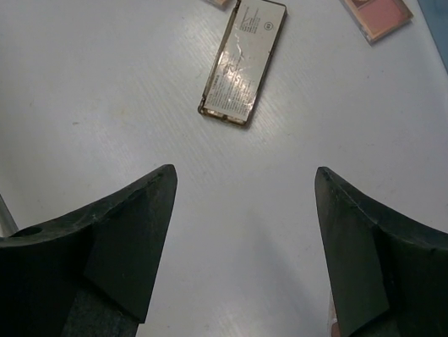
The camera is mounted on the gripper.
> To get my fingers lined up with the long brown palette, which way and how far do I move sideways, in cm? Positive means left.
0.9
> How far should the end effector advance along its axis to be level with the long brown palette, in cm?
18.3
